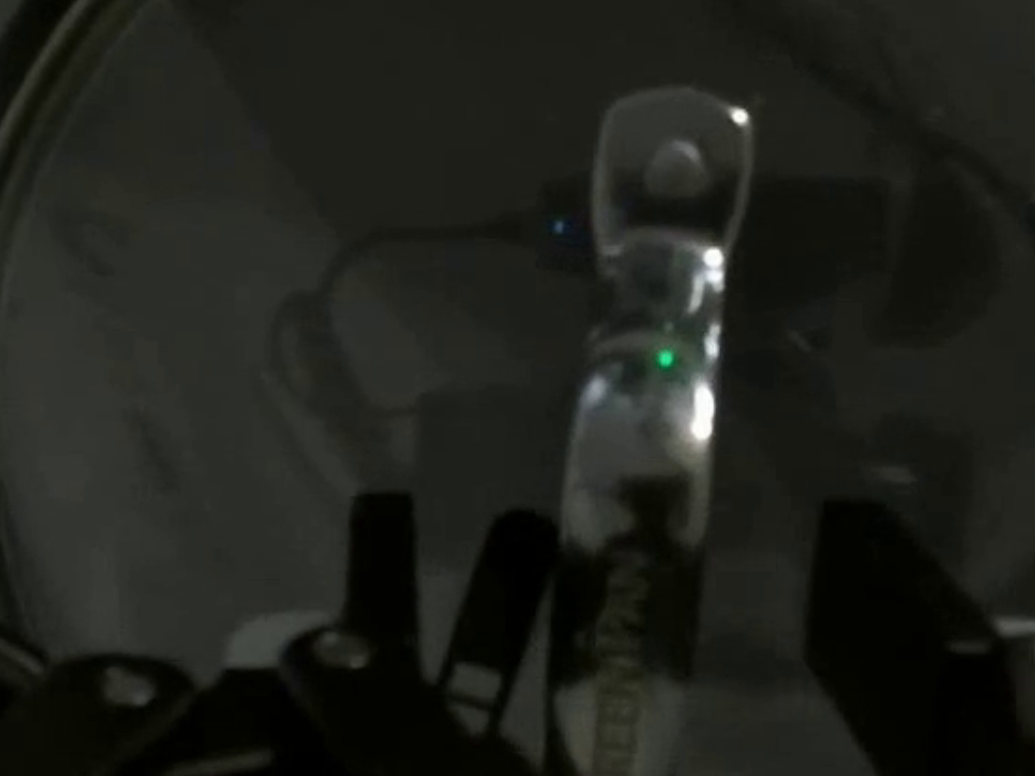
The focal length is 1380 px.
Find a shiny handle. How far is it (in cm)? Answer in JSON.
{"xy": [677, 141], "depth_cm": 16.1}
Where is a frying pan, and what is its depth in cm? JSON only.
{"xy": [393, 53], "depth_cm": 18.6}
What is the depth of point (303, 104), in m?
0.189
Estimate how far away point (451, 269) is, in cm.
19.6
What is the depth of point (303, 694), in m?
0.120
